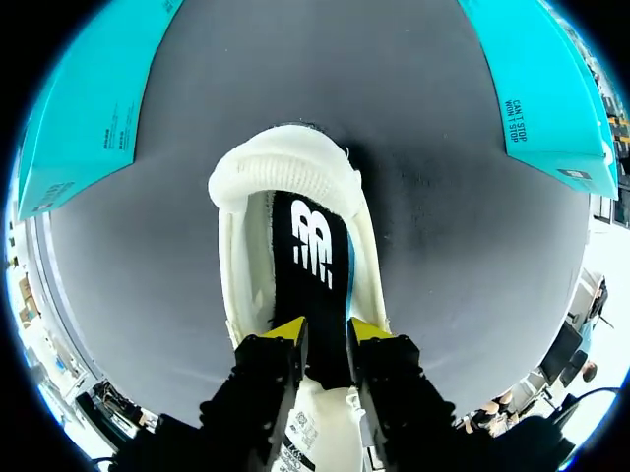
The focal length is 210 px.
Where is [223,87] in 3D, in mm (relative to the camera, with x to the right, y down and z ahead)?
(-94, -139, 128)

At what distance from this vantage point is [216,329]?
0.19 m

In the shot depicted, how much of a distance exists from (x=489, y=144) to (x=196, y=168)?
297 mm

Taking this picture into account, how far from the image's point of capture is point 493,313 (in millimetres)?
220

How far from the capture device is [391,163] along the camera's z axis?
0.16 metres

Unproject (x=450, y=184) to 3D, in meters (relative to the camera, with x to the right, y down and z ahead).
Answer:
(0.115, -0.055, 0.167)

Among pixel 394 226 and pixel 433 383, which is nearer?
pixel 394 226

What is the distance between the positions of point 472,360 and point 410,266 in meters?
0.25

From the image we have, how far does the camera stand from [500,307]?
21.9cm

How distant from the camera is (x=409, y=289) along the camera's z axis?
0.19 m

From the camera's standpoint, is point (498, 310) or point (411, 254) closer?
point (411, 254)

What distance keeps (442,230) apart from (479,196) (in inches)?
2.44

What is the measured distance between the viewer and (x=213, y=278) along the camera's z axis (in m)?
0.17

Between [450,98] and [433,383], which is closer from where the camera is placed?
[450,98]

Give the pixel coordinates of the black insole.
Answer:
[317, 256]

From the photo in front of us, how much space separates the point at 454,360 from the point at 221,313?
0.33m

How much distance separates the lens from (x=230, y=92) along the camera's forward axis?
5.16 inches

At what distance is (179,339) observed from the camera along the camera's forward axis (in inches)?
7.65
